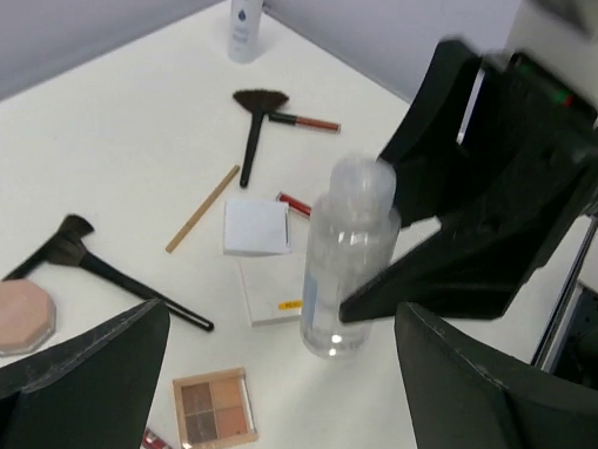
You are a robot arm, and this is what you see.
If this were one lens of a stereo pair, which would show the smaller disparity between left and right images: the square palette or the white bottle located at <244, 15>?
the white bottle

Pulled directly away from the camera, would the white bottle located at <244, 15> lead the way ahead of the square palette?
yes

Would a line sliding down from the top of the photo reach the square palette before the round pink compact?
no

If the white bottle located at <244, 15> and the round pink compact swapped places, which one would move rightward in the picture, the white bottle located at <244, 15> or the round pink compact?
the round pink compact

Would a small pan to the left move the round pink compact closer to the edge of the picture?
no

